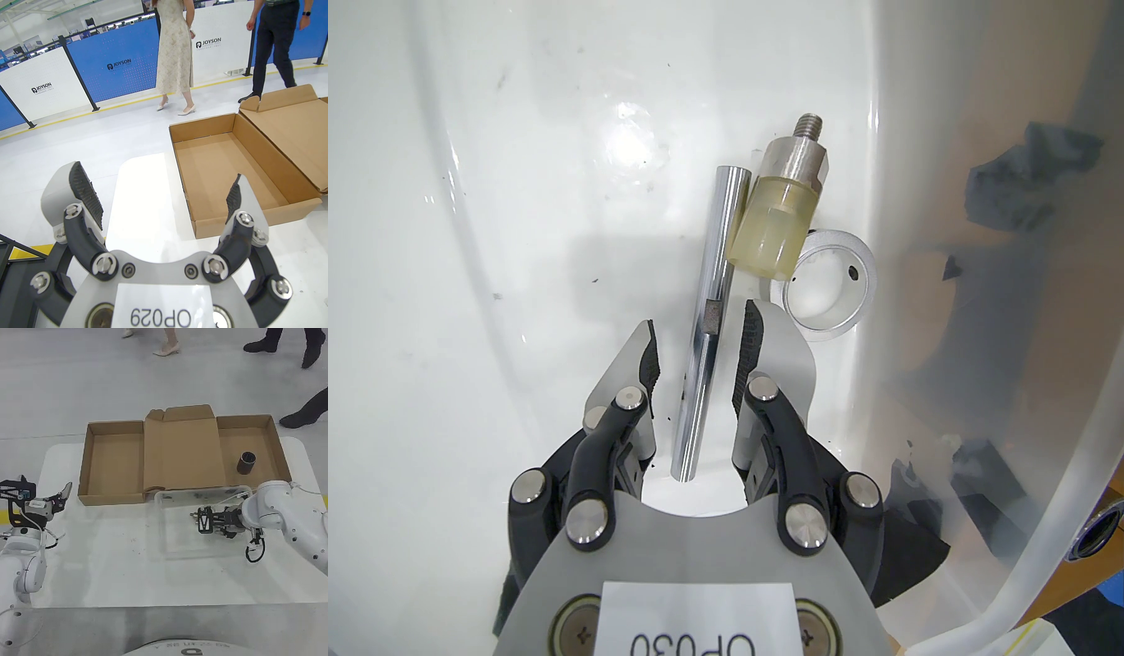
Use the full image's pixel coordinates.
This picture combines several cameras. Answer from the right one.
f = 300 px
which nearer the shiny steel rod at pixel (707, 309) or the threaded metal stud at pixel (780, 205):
The threaded metal stud.
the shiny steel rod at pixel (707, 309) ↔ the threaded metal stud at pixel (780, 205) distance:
5.2cm.
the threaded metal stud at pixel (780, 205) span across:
2.5cm.
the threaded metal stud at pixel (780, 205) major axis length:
6.5cm.
